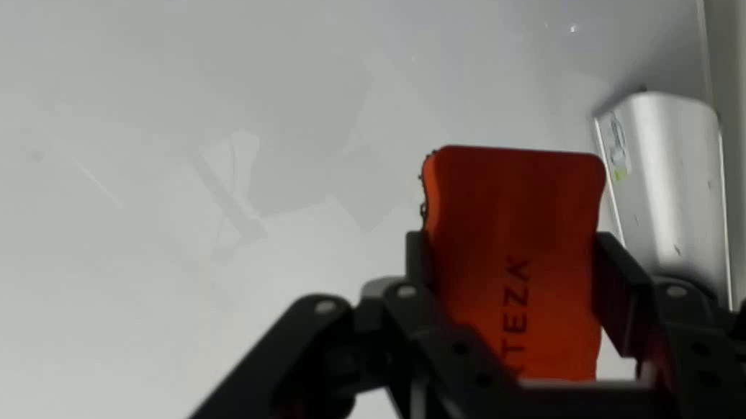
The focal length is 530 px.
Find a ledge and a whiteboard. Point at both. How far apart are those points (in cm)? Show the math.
Ledge: pixel (669, 174), depth ≈ 31.3 cm
Whiteboard: pixel (161, 231), depth ≈ 30.4 cm
Gap in the image plane ≈ 29.8 cm
Depth gap = 31.3 − 30.4 = 0.9 cm
Distance = √(gap in the image plane² + depth gap²) = √(29.8² + 0.9²) = 29.8 cm
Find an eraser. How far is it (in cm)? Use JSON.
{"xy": [521, 231], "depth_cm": 16.0}
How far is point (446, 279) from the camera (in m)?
0.158
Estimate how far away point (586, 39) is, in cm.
28.8
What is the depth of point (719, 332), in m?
0.102
